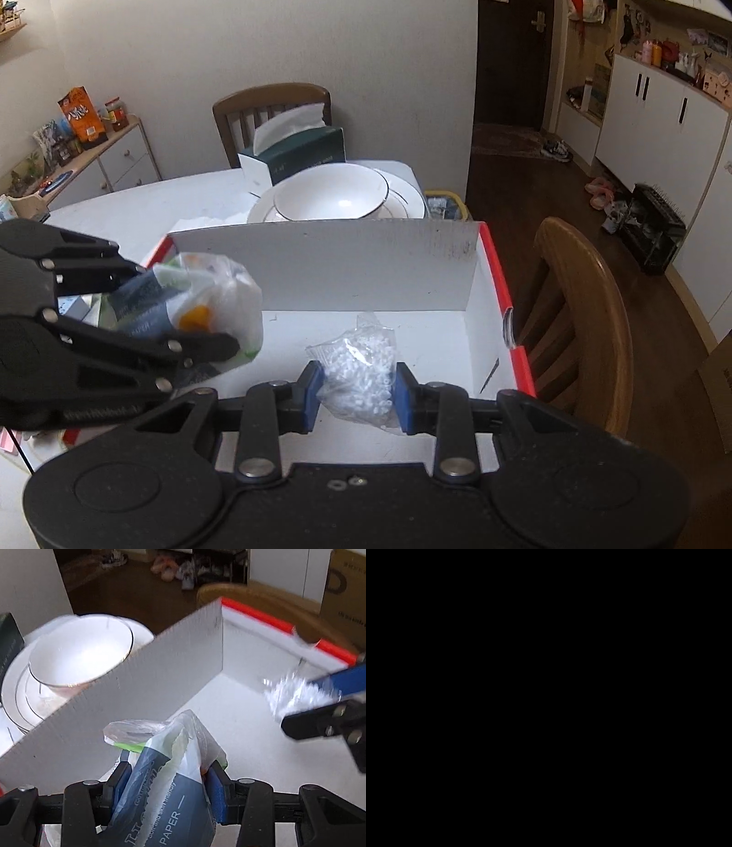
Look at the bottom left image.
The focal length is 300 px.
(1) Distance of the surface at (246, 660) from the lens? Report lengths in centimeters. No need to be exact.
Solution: approx. 33 cm
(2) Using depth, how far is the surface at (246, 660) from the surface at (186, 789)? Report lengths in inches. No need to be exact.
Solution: approx. 9 in
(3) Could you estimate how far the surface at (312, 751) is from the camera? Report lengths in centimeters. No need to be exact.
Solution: approx. 29 cm
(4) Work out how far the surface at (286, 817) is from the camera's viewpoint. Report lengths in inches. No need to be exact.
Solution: approx. 4 in
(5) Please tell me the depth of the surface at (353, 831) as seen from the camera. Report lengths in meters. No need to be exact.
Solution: approx. 0.06 m
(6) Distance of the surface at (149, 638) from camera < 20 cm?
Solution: nope
